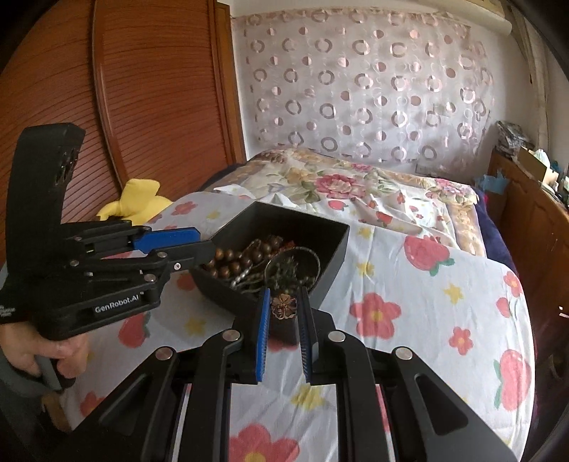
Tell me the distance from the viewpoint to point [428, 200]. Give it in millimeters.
The depth is 884 millimeters.
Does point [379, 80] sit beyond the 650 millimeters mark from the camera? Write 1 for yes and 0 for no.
1
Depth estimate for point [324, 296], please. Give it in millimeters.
Approximately 220 millimeters.
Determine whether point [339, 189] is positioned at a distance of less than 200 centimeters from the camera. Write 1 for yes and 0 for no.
1
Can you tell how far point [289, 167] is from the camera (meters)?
That's 1.147 meters.
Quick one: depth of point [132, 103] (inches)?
About 22.9 inches from the camera.
